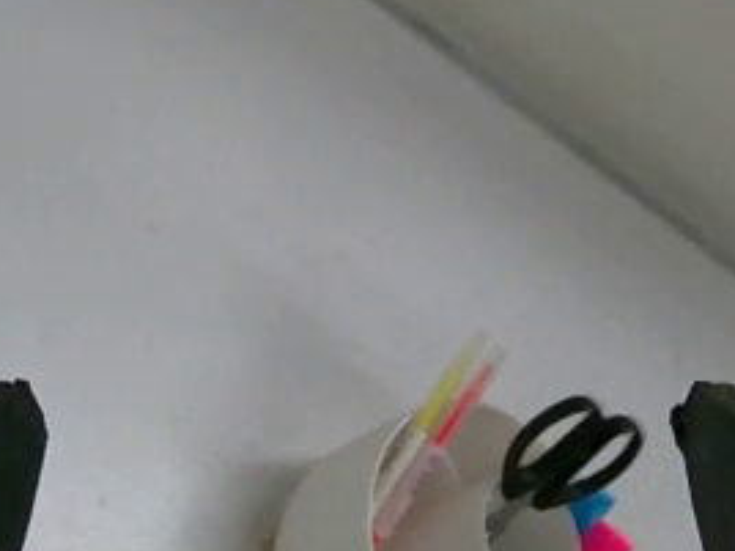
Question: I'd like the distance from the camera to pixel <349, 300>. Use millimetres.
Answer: approx. 626 millimetres

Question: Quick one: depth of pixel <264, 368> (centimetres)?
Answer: approx. 56.6 centimetres

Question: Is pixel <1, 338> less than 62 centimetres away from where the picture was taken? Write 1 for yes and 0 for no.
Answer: 1

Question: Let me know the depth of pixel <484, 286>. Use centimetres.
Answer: approx. 71.1 centimetres

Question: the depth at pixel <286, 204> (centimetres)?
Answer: approx. 62.4 centimetres

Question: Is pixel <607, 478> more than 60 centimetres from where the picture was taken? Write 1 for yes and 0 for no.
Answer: 0

